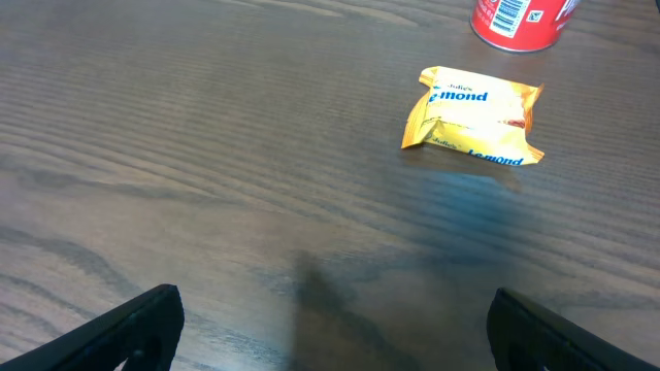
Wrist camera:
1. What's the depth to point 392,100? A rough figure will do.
23 cm from the camera.
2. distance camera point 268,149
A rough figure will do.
22 cm or so.
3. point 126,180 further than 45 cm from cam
no
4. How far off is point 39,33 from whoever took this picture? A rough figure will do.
Depth: 30 cm.
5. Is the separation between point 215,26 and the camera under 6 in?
no
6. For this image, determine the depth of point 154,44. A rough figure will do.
Its depth is about 28 cm.
